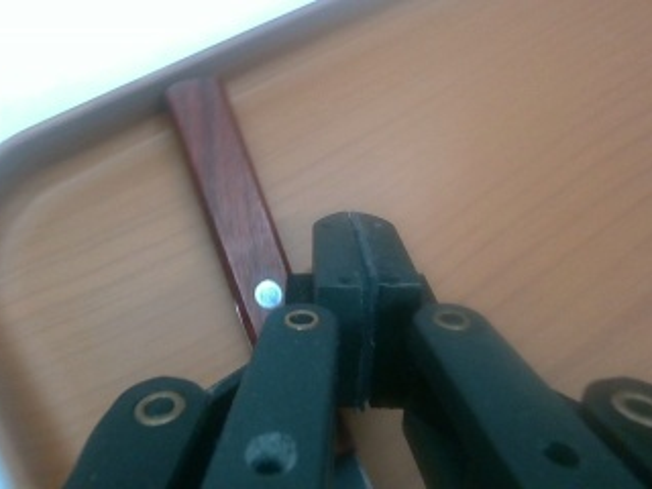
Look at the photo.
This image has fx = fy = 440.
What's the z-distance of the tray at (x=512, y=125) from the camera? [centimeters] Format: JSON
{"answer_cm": 14.3}
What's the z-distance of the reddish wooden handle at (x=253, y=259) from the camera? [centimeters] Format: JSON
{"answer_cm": 9.8}
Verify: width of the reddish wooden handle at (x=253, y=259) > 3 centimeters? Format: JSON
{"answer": false}
